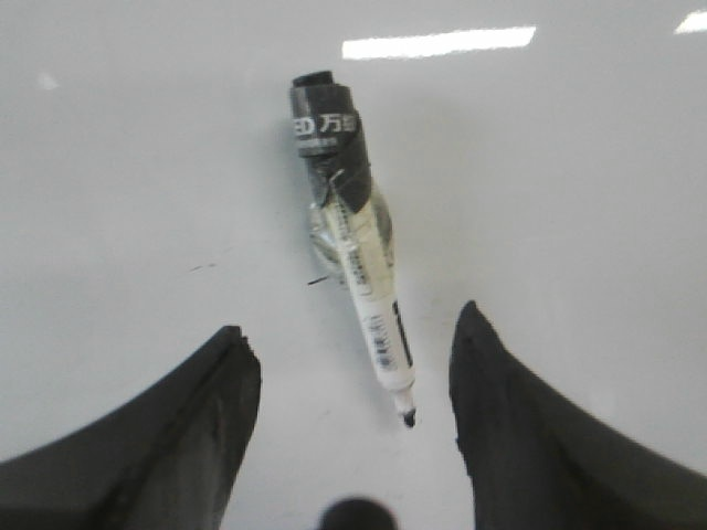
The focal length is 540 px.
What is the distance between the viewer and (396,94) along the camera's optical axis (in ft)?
0.617

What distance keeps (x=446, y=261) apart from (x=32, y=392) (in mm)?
168

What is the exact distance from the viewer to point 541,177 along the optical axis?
20.2 centimetres

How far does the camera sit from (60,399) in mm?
215

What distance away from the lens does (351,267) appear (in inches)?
7.15

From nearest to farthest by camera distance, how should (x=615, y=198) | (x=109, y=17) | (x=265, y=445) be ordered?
(x=109, y=17) < (x=615, y=198) < (x=265, y=445)

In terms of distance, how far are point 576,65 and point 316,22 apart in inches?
3.57

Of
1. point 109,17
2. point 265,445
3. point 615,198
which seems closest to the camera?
point 109,17

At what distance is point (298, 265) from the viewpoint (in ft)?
0.674

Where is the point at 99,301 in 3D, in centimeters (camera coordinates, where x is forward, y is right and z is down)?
(20.4, -9.4, 2.2)

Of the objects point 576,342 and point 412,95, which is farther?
point 576,342

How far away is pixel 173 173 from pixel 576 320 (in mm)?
166

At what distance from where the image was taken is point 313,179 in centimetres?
17.1

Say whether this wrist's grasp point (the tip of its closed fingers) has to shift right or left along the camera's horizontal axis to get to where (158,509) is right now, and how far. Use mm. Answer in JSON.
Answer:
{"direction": "left", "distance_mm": 22}

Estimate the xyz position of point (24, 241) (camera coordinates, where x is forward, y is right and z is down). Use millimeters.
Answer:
(194, -116, -1)

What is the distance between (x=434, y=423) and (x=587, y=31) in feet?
0.532

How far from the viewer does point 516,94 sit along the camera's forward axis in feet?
0.629

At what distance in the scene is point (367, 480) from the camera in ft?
0.787

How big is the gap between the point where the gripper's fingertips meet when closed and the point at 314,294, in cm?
9.5

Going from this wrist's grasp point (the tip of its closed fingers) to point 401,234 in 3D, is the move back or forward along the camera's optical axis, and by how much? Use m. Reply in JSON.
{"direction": "forward", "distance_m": 0.089}

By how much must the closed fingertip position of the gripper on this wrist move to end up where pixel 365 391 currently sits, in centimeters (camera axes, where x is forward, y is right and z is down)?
(10.9, 0.5, 2.8)

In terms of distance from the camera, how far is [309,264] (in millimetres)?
206

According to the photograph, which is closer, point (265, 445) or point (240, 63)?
point (240, 63)

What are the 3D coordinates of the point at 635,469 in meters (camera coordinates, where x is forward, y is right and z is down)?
(0.064, 0.033, 0.026)

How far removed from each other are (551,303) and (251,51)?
14.8 cm

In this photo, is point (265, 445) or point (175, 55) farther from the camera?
point (265, 445)

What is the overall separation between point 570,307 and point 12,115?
0.702 feet
